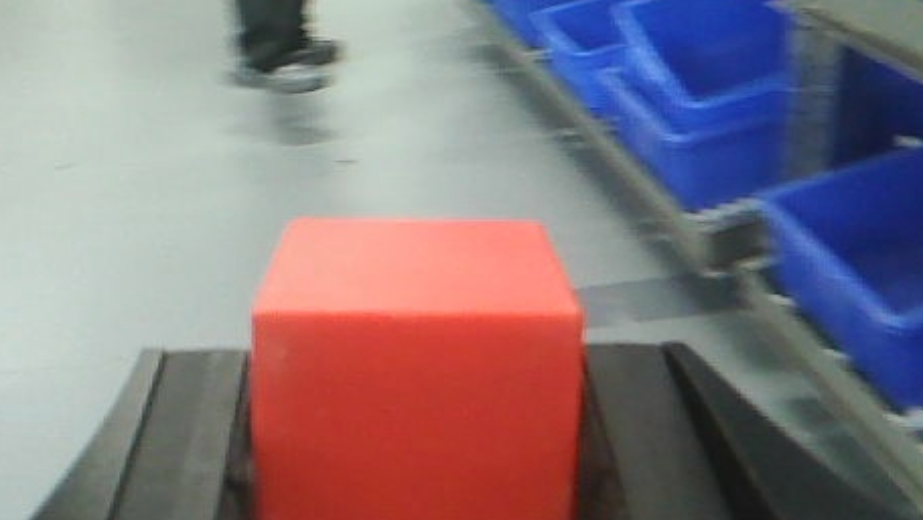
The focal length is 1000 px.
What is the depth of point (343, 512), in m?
0.111
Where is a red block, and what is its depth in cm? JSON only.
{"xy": [418, 360], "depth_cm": 10.4}
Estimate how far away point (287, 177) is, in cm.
240.8
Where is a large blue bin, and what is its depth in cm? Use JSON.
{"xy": [919, 256], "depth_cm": 149.9}
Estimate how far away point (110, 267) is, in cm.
208.3
